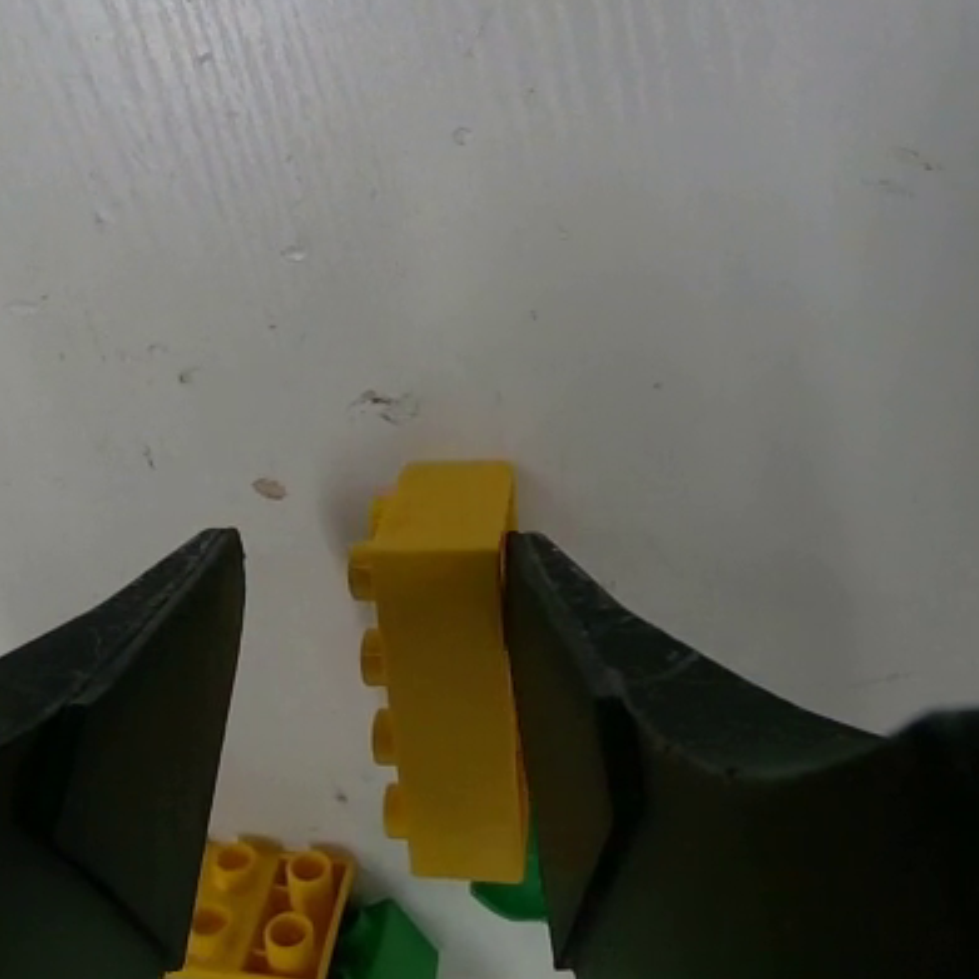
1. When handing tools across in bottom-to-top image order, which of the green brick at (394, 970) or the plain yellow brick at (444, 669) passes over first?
the green brick
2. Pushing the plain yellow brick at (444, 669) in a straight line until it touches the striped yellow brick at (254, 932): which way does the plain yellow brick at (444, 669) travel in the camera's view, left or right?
left
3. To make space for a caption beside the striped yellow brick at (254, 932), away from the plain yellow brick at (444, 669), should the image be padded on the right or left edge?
left
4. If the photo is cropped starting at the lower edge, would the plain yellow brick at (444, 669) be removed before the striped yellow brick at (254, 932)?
no
